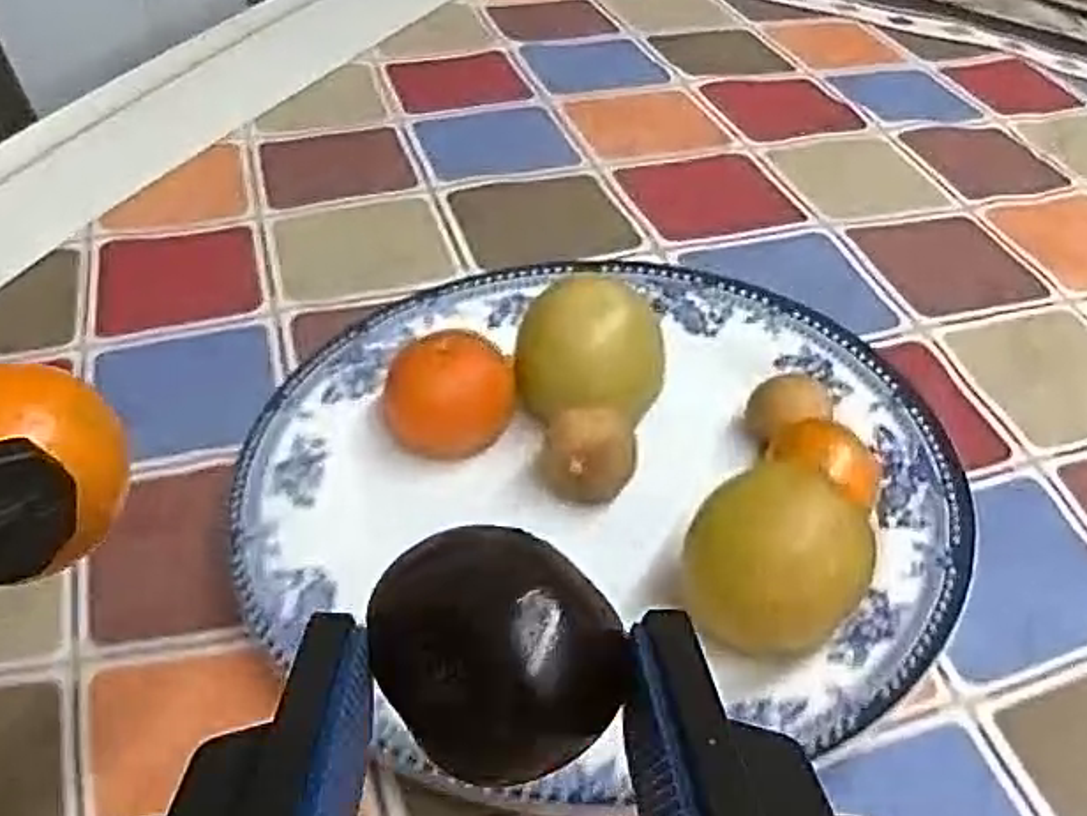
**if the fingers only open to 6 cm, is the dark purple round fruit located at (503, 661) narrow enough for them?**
Yep.

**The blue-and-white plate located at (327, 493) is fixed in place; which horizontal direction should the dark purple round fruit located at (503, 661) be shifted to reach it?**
Left.

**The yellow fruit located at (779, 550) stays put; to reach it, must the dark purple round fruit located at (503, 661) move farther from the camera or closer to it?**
Farther.

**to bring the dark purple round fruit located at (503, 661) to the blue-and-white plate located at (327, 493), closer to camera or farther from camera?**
Farther.

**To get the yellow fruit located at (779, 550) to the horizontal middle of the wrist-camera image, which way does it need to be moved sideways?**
Left.

